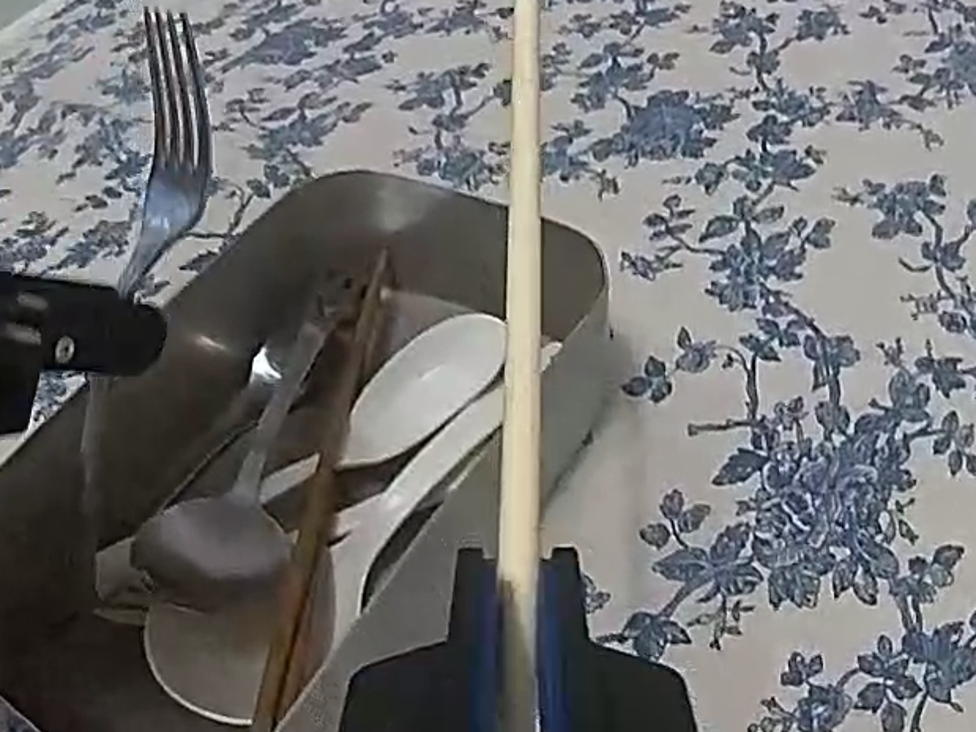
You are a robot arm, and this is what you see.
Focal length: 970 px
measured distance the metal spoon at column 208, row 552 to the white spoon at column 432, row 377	4 inches.
